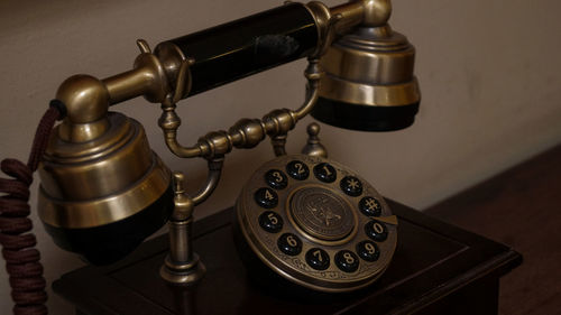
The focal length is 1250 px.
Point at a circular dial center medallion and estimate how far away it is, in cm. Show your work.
Location: (321, 213)
Edges: (292, 196), (351, 230)
Apparent size = sqrt((351 - 292)^2 + (230 - 196)^2) = 68 px
Actual size: about 3.3 cm
Depth = focal length * actual size / apparent size = 1250 * 3.3 / 68 = 60.7 cm
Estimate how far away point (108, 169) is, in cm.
51.4
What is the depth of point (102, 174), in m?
0.514
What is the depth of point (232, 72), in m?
0.580
